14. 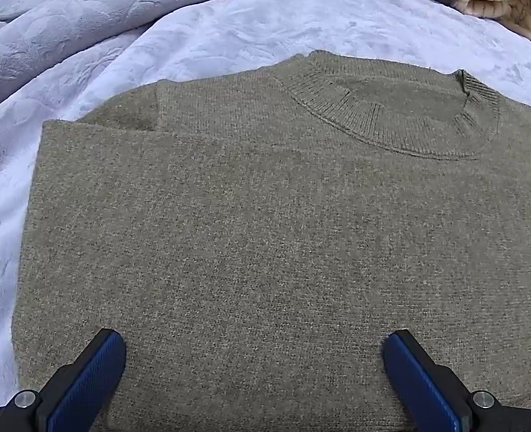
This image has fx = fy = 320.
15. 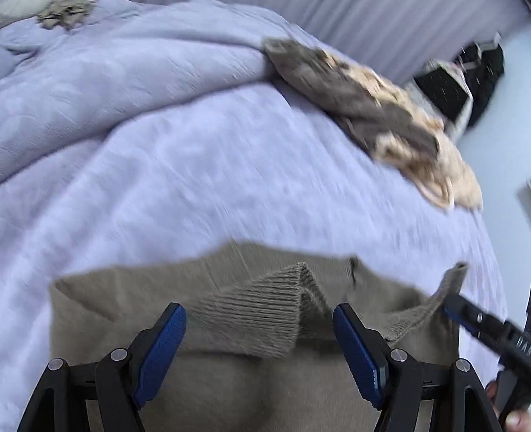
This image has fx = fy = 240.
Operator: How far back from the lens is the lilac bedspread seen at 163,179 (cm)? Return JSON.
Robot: {"estimate_cm": 20.7}
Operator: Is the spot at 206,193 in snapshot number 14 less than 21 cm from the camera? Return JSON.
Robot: {"estimate": true}
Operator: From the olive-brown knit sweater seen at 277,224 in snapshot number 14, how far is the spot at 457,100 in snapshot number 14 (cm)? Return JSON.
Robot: {"estimate_cm": 17.6}
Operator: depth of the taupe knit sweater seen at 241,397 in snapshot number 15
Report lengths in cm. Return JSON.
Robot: {"estimate_cm": 13.7}
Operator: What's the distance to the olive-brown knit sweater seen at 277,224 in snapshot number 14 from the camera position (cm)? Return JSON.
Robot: {"estimate_cm": 13.1}
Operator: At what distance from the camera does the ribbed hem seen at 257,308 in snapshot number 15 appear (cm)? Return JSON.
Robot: {"estimate_cm": 12.4}
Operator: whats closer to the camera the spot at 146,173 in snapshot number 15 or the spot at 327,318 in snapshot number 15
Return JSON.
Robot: {"estimate": "spot at 327,318 in snapshot number 15"}
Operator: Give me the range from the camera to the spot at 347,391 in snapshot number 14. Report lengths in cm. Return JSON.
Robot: {"estimate_cm": 9.6}
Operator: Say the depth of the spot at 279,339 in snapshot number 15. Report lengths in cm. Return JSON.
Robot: {"estimate_cm": 12.6}
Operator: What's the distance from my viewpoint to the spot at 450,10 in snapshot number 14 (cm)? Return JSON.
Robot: {"estimate_cm": 30.9}
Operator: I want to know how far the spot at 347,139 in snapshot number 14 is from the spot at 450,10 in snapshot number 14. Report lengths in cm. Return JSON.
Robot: {"estimate_cm": 34.8}
